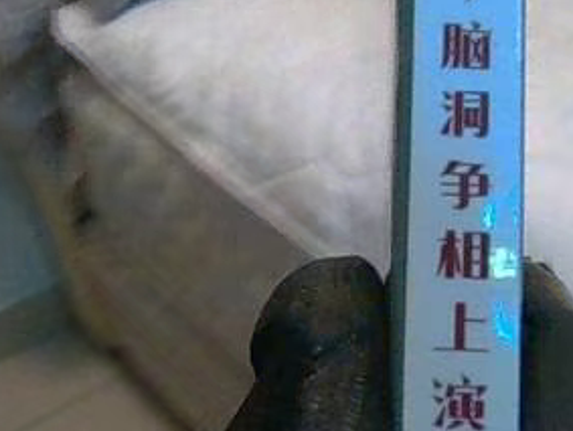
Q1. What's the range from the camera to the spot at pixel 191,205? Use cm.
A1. 85.6

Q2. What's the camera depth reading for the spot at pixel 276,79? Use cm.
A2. 77.4

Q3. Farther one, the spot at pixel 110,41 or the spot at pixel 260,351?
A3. spot at pixel 110,41

